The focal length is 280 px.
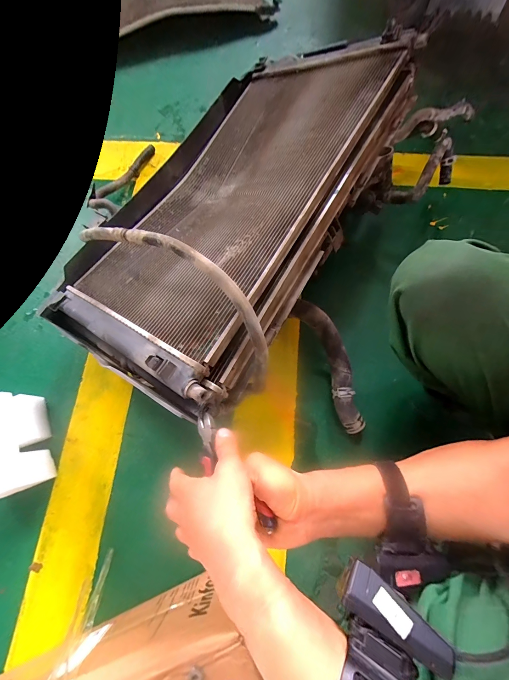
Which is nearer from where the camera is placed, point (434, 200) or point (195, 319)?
point (195, 319)

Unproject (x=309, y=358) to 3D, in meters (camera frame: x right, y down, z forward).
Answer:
(0.120, 0.040, 0.608)

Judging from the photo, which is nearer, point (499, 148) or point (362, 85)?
point (362, 85)

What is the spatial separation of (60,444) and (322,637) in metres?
0.589

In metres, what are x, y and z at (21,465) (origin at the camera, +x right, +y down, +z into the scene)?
(-0.426, 0.229, 0.513)

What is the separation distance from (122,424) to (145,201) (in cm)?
47.7

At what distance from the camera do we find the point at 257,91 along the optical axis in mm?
668

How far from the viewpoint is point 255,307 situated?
397 millimetres

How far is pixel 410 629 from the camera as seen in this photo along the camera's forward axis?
0.182 metres

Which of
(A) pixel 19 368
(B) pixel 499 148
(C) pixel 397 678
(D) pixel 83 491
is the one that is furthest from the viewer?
(B) pixel 499 148

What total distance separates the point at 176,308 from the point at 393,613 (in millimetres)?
401

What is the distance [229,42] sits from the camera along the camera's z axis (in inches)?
37.97

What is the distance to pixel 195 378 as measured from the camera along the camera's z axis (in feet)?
1.169

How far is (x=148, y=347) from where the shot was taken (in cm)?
39.4

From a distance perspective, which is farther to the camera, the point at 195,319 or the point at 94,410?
the point at 94,410

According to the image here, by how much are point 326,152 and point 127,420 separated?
24.54 inches

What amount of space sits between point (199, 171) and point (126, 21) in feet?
2.370

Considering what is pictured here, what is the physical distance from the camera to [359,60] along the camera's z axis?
55.4cm

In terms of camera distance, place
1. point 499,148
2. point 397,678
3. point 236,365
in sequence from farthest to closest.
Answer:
point 499,148
point 236,365
point 397,678

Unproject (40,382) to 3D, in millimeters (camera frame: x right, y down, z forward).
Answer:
(-468, 93, 612)

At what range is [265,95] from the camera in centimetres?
64.5

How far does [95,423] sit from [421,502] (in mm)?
582

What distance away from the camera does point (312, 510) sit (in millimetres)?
278
